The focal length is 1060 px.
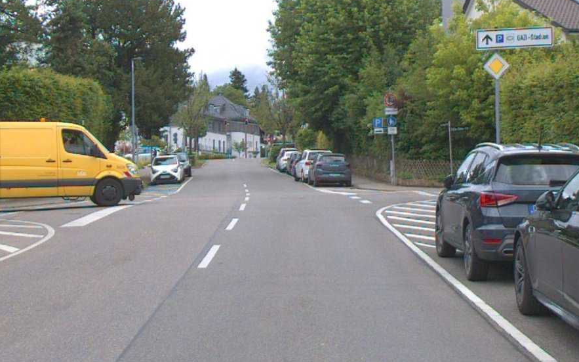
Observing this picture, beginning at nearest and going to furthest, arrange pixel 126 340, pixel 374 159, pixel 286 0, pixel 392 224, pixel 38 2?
pixel 126 340 → pixel 392 224 → pixel 374 159 → pixel 38 2 → pixel 286 0

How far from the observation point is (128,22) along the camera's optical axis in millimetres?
60677

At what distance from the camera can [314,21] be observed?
66.4m

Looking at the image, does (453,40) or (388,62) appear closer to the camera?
(453,40)

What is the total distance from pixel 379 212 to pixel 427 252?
8.31 metres

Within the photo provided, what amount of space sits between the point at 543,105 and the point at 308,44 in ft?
139

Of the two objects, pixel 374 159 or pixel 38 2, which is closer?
pixel 374 159

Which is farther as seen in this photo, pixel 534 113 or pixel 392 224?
pixel 534 113

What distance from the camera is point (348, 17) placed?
209ft

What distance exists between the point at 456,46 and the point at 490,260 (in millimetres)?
32428

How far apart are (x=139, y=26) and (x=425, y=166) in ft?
83.0

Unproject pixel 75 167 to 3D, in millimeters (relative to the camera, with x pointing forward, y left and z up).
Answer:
(29530, 5940, 368)

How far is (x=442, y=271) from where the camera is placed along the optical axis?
12.9 meters

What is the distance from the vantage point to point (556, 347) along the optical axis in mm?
8259

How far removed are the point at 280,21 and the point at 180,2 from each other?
7.56m

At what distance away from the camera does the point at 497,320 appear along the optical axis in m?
9.47

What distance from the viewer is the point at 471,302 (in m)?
10.5

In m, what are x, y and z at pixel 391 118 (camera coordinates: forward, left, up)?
(48.59, -4.69, 2.76)

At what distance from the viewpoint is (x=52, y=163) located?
2938 centimetres

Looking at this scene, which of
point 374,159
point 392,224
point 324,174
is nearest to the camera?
point 392,224

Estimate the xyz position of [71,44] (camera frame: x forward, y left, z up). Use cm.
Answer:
(5530, 1137, 677)

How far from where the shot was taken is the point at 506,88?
25.9 m

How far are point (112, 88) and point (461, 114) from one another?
22.5m
